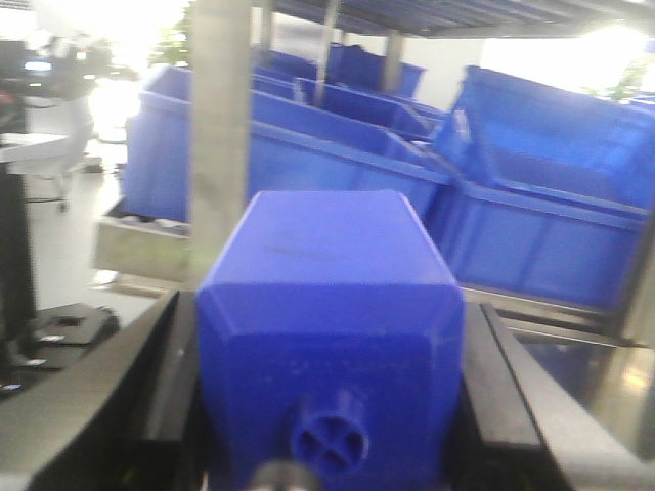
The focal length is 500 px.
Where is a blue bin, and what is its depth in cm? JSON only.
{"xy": [331, 342], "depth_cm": 7.5}
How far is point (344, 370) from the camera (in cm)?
7.7
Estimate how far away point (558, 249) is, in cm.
77.7
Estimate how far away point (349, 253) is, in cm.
9.2
